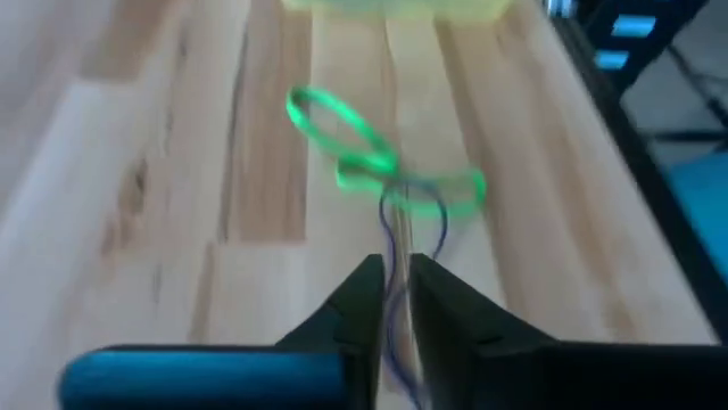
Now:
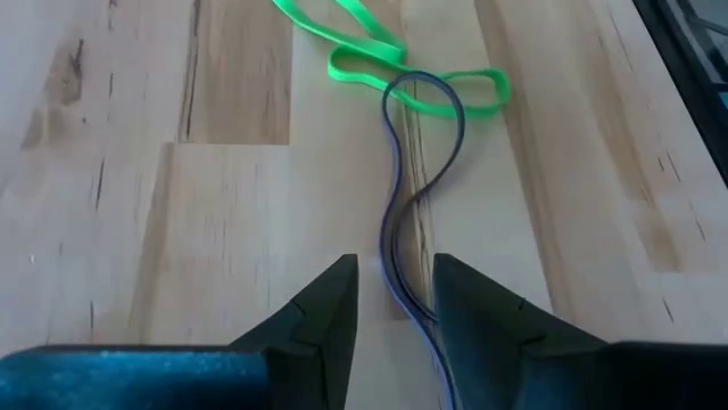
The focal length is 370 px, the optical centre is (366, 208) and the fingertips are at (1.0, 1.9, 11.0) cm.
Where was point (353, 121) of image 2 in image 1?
[356, 220]
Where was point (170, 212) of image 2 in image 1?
[211, 300]
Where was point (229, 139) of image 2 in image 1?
[258, 238]
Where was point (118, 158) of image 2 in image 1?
[172, 258]
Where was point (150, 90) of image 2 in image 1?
[197, 200]
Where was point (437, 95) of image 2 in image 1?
[425, 194]
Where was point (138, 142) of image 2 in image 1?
[187, 244]
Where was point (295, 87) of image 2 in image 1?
[309, 193]
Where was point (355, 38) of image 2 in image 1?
[359, 149]
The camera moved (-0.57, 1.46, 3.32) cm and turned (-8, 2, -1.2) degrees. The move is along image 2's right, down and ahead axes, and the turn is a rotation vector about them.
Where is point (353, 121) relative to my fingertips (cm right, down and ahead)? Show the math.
Match in image 1: (356, 220)
Lens distortion: small
With the camera's turn undone = (356, 220) rotated by (8, -2, 1.2) degrees = (343, 168)
Parallax in y = 168 − 121 = 47 px
Pixels from centre = 168 − 208 = -40 px
Depth = (focal length × move down − pixels from centre × move ahead) / parallax = (370 × 1.46 − (-40) × 3.32) / 47 = (540.2 − (-132.8)) / 47 = 673 / 47 = 14.3 cm
Right of the camera = (x − centre x) × depth / focal length = (353 − 366) × 14.3 / 370 = -0.5 cm
Down from the camera = (y − centre y) × depth / focal length = (121 − 208) × 14.3 / 370 = -3.4 cm
From the fingertips = (right, down, depth) − fingertips = (-0.5, -3.4, 14.3) − (1.0, 1.9, 11.0) = (-1.5, -5.3, 3.3) cm
Between the fingers? no
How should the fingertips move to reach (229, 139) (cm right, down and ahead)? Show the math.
Match in image 1: (258, 238)
Lens distortion: small
With the camera's turn undone = (258, 238) rotated by (8, -2, 1.2) degrees = (244, 184)
Parallax in y = 184 − 139 = 45 px
Pixels from centre = 184 − 208 = -24 px
Depth = (focal length × move down − pixels from centre × move ahead) / parallax = (370 × 1.46 − (-24) × 3.32) / 45 = (540.2 − (-79.68)) / 45 = 619.88 / 45 = 13.8 cm
Right of the camera = (x − centre x) × depth / focal length = (229 − 366) × 13.8 / 370 = -5.1 cm
Down from the camera = (y − centre y) × depth / focal length = (139 − 208) × 13.8 / 370 = -2.6 cm
From the fingertips = (right, down, depth) − fingertips = (-5.1, -2.6, 13.8) − (1.0, 1.9, 11.0) = (-6.1, -4.5, 2.8) cm
Between the fingers? no
